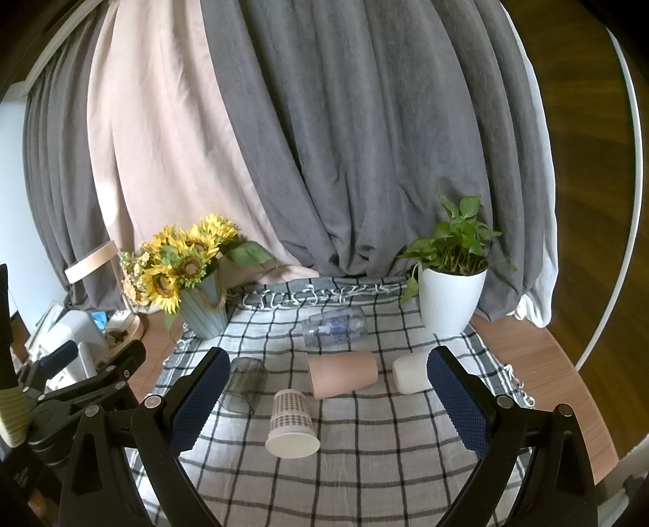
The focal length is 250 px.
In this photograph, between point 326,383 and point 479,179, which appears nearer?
point 326,383

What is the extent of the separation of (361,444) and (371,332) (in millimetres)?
251

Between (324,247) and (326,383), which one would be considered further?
(324,247)

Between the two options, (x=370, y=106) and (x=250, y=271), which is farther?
(x=250, y=271)

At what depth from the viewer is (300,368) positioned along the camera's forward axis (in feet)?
1.464

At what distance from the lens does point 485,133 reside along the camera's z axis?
0.342 meters

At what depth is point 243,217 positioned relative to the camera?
556 millimetres

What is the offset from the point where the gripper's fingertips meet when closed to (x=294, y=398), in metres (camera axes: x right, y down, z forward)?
(-0.049, 0.138, 0.202)

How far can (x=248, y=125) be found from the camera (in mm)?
434

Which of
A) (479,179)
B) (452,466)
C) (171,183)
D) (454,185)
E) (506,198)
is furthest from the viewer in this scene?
(171,183)

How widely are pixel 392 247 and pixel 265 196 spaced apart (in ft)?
1.047

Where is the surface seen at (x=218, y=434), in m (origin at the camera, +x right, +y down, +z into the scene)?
(-0.179, 0.256, 0.319)

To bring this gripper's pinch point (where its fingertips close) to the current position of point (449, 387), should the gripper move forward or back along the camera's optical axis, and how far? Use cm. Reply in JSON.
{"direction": "back", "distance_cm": 4.8}

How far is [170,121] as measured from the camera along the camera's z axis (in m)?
0.423

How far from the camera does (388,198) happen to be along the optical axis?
1.551 ft

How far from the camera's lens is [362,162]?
17.25 inches

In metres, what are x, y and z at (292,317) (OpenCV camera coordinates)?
(-0.084, 0.094, 0.586)

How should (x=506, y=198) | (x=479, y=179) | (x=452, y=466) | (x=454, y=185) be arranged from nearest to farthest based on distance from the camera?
(x=452, y=466) → (x=506, y=198) → (x=479, y=179) → (x=454, y=185)

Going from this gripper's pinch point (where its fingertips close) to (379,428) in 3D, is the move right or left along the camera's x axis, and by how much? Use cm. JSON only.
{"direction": "right", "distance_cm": 7.6}

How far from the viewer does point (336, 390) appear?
0.357 m

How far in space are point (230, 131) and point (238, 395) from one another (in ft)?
1.928

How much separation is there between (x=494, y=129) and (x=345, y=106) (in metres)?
0.309

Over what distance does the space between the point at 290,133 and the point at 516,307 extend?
0.637 meters

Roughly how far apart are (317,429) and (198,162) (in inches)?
22.67

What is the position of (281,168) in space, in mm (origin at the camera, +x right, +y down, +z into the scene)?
(-93, -223, 463)

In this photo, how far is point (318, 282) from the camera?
2.095ft

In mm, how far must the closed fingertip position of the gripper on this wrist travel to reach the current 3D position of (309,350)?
376
